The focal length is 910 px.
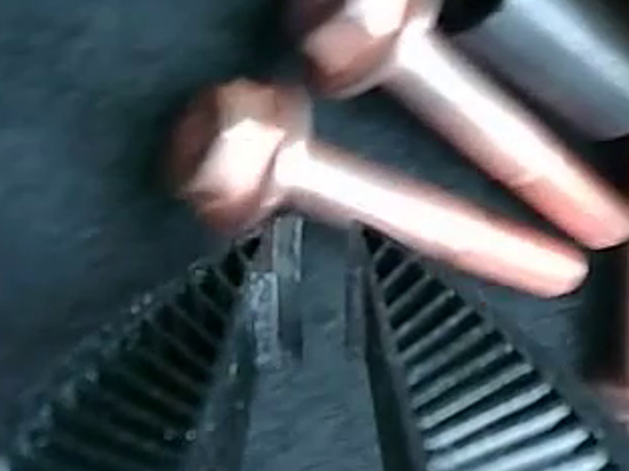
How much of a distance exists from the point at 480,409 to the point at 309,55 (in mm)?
48

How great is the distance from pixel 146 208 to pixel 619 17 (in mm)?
70

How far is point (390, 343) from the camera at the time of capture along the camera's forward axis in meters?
0.101

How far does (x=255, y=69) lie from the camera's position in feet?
0.394

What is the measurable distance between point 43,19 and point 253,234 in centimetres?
3.7

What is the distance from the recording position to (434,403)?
0.305 ft

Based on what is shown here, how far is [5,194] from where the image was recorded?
0.390 ft

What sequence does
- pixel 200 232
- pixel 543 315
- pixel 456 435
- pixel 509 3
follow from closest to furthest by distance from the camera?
pixel 456 435
pixel 509 3
pixel 200 232
pixel 543 315

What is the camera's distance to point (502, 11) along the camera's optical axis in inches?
4.34

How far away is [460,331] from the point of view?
0.102m

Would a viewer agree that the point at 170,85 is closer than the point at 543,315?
Yes

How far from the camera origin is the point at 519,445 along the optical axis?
8.8 cm

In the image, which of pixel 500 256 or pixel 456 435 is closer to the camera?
pixel 456 435

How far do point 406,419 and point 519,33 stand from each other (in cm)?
5.2

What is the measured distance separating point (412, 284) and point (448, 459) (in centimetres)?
2.9

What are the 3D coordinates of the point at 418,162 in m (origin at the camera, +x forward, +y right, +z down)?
(0.136, 0.016, -0.011)

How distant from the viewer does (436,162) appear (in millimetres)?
137

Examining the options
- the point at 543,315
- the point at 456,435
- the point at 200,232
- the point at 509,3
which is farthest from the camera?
the point at 543,315

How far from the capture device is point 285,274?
0.116 m

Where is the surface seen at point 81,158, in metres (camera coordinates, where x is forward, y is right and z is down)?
(0.119, -0.030, -0.010)

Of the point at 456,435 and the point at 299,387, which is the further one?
the point at 299,387

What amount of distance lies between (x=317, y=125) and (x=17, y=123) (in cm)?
3.9

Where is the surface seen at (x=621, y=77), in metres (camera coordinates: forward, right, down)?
(0.122, 0.043, -0.022)
